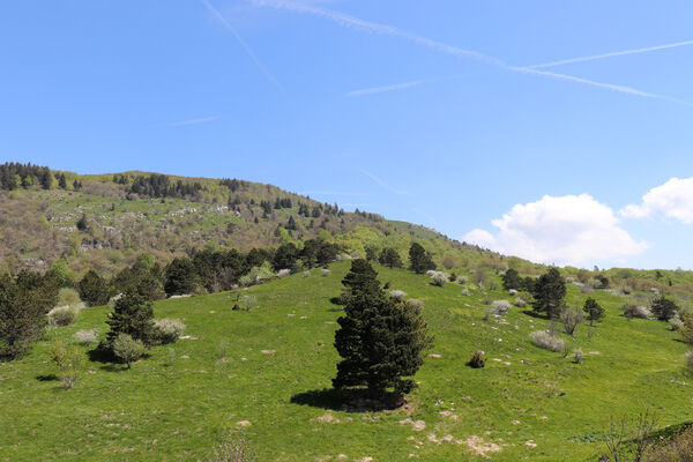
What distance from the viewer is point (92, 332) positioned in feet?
142

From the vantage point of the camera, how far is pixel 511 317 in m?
65.2

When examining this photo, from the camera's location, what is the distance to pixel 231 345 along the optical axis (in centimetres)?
4441

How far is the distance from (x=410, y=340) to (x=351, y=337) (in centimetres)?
536

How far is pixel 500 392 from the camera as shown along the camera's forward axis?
1259 inches

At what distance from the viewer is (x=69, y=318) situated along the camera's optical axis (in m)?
48.4

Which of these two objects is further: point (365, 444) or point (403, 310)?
point (403, 310)

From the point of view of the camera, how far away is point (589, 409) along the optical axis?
28328 millimetres

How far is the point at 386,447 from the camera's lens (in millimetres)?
22312

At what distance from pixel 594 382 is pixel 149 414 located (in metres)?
43.1

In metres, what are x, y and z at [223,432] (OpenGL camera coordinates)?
(-8.86, -14.51, -23.81)

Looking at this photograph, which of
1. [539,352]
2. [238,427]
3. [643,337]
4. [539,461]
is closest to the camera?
[539,461]

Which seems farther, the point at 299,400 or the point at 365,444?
the point at 299,400

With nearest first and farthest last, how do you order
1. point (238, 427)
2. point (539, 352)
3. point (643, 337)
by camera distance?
1. point (238, 427)
2. point (539, 352)
3. point (643, 337)

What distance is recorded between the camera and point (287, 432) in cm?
2430

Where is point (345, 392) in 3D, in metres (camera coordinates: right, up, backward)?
(-0.06, -15.57, -31.95)

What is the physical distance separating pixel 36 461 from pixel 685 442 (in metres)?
32.4

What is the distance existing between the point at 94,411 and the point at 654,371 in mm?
58516

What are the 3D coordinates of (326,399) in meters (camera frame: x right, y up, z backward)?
(-1.86, -15.49, -30.48)

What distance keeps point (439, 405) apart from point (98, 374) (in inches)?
1338

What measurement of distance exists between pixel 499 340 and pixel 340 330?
31.4m

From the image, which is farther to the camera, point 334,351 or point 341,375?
point 334,351

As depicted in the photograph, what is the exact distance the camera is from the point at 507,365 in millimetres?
39906
